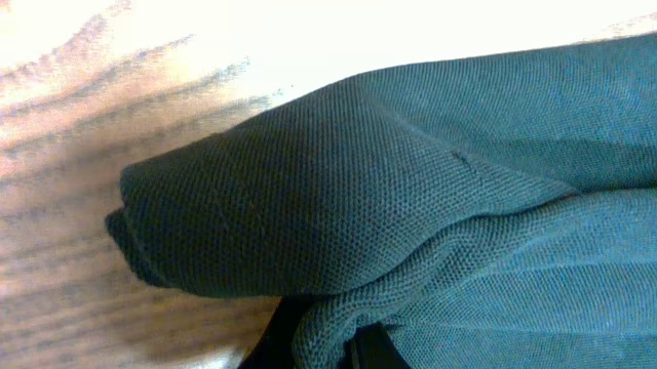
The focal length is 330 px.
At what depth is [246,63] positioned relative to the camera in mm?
91

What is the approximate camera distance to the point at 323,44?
0.09 meters

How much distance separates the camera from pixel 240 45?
0.295ft

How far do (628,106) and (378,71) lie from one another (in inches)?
3.18

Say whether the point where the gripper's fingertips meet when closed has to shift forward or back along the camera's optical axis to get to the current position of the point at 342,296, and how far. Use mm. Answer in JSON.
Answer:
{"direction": "back", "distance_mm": 22}

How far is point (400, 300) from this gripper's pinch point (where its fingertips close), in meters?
0.03

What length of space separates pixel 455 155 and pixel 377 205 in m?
0.03

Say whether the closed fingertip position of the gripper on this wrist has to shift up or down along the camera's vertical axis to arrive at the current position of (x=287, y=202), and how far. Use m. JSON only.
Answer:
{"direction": "up", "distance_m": 0.030}

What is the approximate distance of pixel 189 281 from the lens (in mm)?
73

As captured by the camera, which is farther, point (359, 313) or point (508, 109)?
point (508, 109)

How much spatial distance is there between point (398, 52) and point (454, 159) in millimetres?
39

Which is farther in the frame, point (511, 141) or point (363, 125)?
point (511, 141)

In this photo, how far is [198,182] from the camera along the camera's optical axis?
72 millimetres

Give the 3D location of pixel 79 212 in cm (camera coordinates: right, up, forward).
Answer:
(-6.5, -0.7, 8.6)

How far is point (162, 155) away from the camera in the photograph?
0.08 meters

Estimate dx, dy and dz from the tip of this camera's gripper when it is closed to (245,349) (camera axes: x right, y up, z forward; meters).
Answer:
(-0.024, -0.014, 0.002)

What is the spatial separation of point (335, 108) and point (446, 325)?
73 millimetres

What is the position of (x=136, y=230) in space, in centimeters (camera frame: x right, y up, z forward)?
(-4.2, -1.0, 7.1)

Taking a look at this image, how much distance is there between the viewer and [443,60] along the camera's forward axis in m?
0.10

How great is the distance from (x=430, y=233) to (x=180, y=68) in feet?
0.25

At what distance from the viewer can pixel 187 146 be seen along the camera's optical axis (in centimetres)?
8.2

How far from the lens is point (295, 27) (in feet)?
0.30

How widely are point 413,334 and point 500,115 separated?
72mm

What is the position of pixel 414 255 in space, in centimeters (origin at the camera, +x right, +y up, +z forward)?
(2.0, -1.7, 8.0)

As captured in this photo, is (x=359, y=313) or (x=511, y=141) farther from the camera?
(x=511, y=141)
